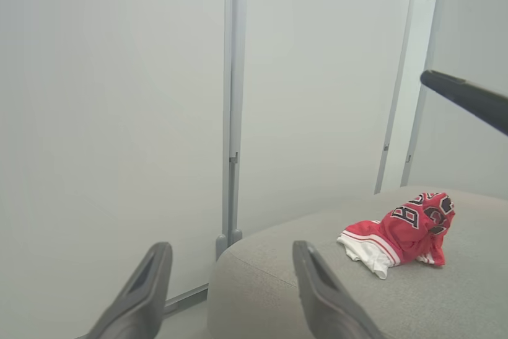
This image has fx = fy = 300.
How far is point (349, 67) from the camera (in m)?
1.08
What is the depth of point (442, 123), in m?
1.14
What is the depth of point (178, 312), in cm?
92.3
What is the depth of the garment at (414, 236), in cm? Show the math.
Physical span ≈ 17.0 cm
Endpoints: (359, 261), (452, 220)
Apparent span = sqrt((452 - 359)^2 + (261 - 220)^2) = 102 px
Distance = focal length * physical span / apparent span = 300 * 17.0 / 102 = 50.0 cm
